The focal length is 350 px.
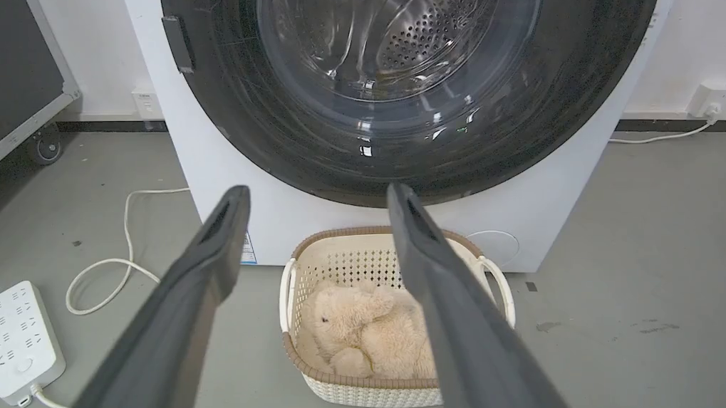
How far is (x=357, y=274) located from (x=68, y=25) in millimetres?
1060

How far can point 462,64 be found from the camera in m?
0.442

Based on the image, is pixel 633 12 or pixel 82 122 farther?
pixel 82 122

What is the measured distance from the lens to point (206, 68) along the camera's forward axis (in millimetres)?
374

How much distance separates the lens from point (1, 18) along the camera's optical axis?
2.319 feet

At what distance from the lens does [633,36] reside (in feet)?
1.127

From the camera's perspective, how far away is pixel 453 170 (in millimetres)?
463

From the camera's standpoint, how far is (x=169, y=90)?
416mm

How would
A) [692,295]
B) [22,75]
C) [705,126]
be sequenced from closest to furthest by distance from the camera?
[692,295]
[22,75]
[705,126]

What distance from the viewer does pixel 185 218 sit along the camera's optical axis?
802 mm

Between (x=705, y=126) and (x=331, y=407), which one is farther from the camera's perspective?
(x=705, y=126)

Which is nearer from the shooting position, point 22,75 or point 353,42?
point 353,42

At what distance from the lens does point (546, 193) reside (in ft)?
1.781

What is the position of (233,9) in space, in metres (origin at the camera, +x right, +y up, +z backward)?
(-0.143, 0.216, -0.356)

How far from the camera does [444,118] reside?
18.30 inches

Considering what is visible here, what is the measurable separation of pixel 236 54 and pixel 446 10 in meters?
0.253

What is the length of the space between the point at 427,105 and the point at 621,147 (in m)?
0.858

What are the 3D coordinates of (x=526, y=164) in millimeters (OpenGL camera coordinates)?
(203, 50, -452)

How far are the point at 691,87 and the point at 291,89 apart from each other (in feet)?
3.848

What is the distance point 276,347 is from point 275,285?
0.120 metres

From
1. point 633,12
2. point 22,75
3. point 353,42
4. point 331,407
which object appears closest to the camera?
point 633,12

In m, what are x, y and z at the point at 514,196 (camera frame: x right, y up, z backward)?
(0.226, 0.013, -0.547)

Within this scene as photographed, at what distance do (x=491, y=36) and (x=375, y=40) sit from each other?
13.9 centimetres
